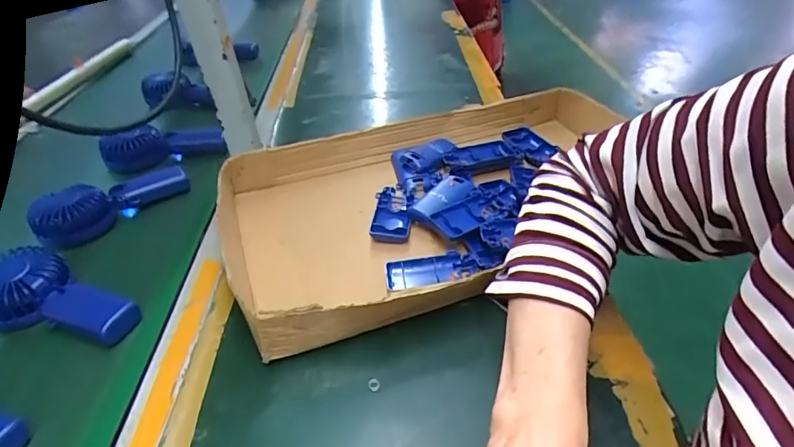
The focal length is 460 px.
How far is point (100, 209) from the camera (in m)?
0.586
